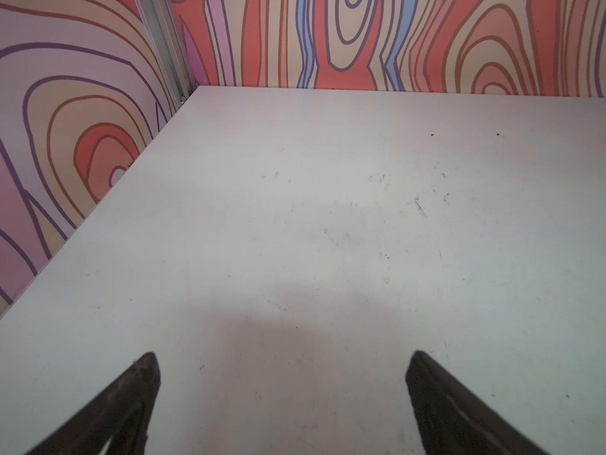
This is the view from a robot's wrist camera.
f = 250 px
Euclidean the surface at <389, 377>–the surface at <108, 31> (cm) = 43.9
Euclidean the surface at <370, 42>–the surface at <460, 389> (cm) = 40.5
Euclidean the surface at <261, 226>–the surface at <213, 33> (cm) = 33.0
nearer to lens (the surface at <370, 42> / the surface at <460, 389>) = surface at <460, 389>
